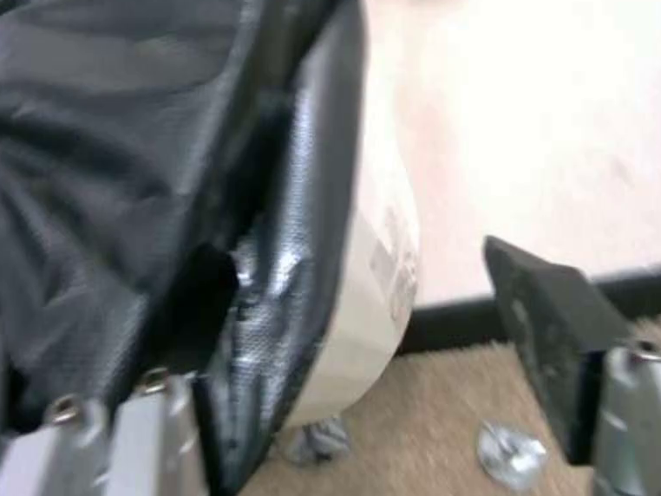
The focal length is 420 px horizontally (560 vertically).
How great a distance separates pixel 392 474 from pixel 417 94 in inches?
11.90

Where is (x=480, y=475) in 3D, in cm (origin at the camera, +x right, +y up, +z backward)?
(15.2, -17.4, -42.9)

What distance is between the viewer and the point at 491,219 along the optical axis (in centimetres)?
43.9

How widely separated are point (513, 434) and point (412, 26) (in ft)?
1.058

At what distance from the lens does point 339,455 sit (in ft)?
1.635

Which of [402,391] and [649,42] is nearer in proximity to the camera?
[649,42]

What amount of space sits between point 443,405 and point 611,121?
0.277 meters

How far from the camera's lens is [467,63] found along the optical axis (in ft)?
1.227

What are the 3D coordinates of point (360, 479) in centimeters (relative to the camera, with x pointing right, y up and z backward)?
(3.4, -19.2, -47.3)

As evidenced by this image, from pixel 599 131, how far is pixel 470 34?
0.136m

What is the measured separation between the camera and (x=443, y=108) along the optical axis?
39.8 cm

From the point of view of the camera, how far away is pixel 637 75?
13.49 inches

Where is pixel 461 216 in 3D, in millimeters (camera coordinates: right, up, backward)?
(139, 25, -446)

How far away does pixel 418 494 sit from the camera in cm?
44.1

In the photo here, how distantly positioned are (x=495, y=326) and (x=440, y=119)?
0.207 m

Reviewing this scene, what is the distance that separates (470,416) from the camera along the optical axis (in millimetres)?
464

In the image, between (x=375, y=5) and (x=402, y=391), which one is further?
(x=402, y=391)

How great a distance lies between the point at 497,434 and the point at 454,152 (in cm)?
22.6

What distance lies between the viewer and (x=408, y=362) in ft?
1.762

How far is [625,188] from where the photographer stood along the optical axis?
1.282ft
